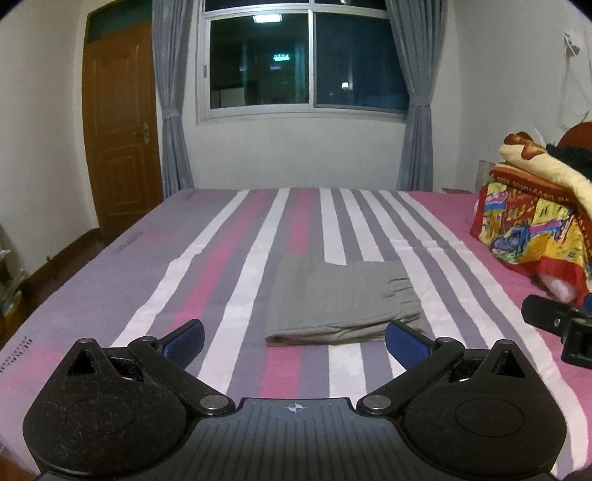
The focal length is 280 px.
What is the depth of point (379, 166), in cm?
201.8
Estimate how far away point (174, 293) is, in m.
0.577
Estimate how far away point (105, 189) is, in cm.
207.6
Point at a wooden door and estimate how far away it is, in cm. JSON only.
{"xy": [118, 144], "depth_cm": 188.8}
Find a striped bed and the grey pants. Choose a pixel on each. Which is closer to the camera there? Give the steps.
Striped bed: pixel (229, 266), depth ≈ 69.2 cm
Grey pants: pixel (342, 302), depth ≈ 50.3 cm
Depths: 50.3 < 69.2
Closer to the camera: grey pants
